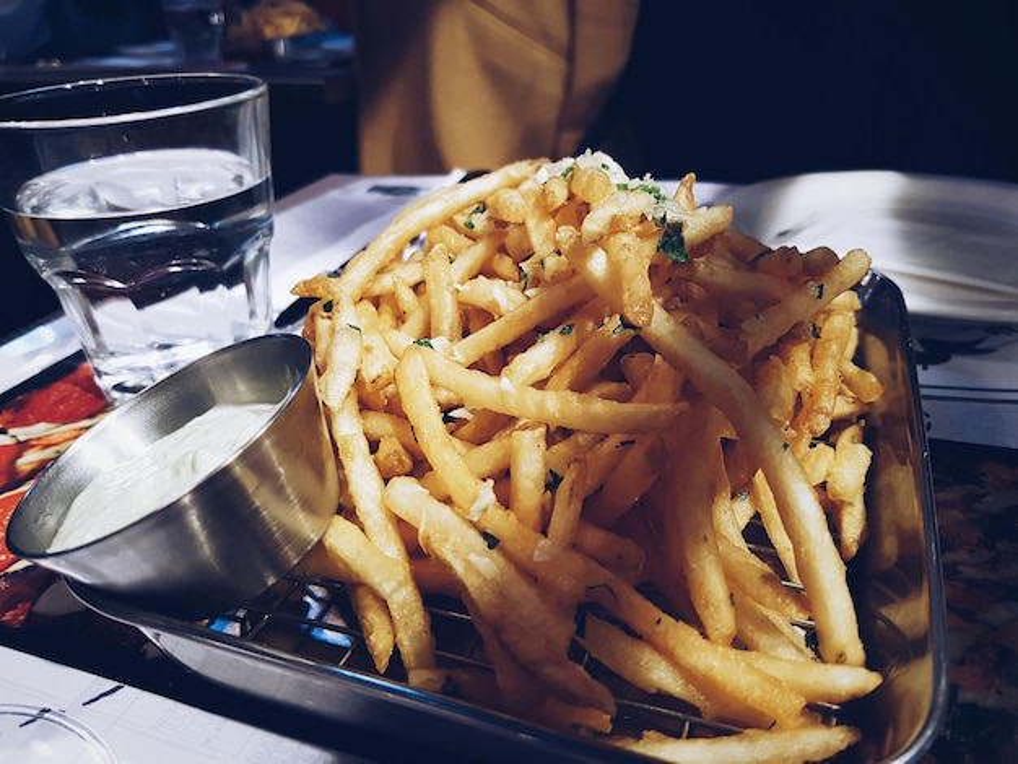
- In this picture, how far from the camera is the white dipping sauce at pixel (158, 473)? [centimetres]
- Roughly 24 cm.
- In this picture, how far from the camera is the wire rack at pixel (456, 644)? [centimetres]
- Roughly 24 cm.
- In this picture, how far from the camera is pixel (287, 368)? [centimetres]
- Roughly 26 cm.
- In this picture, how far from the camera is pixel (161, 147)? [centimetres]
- Roughly 32 cm.
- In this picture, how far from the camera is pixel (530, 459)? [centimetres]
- Roughly 24 cm.
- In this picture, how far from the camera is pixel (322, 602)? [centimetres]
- Roughly 25 cm.
